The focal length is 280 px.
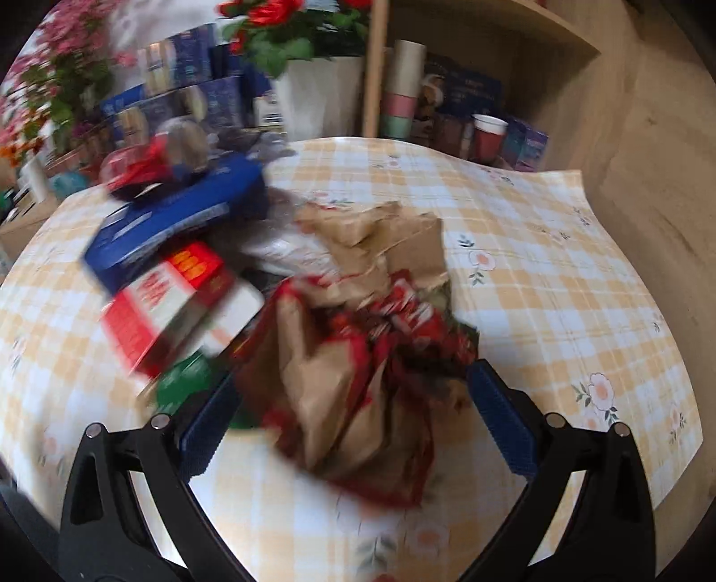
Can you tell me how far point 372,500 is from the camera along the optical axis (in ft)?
0.35

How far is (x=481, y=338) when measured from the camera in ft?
0.64

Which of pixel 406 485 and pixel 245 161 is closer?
pixel 406 485

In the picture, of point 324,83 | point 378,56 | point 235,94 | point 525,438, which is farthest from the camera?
point 235,94

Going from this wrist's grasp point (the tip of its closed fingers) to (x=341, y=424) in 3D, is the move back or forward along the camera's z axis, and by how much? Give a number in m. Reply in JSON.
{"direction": "back", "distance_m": 0.025}

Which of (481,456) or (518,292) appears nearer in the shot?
(481,456)

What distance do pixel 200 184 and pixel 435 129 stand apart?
47.7cm

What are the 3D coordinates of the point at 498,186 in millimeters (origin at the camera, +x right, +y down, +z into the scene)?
(231, -167, 392)

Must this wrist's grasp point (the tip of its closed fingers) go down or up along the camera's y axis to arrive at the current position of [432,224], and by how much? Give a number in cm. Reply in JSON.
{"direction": "up", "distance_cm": 6.9}

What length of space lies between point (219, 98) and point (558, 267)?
0.77 metres

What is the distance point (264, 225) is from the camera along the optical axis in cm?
20.5

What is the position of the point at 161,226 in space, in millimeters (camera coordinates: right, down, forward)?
(-123, -38, 137)

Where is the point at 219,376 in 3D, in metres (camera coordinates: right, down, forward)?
(-0.053, 0.034, 0.092)

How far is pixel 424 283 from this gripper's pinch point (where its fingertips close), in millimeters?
52

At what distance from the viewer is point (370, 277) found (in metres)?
0.13

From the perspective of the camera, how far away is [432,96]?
509mm

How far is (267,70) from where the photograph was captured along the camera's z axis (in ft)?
0.90

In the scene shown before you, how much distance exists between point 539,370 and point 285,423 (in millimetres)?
189

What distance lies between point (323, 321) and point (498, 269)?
7.99 inches

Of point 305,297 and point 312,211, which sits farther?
point 312,211

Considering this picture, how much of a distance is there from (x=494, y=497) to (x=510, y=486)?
13 mm

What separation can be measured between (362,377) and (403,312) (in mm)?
39

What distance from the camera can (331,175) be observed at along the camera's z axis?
358mm

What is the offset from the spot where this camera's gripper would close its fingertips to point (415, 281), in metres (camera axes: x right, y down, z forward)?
(0.028, -0.039, 0.009)

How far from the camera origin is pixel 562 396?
16.0 cm

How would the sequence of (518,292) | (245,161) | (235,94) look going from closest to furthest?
1. (245,161)
2. (518,292)
3. (235,94)

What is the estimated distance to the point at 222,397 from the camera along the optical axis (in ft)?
0.28
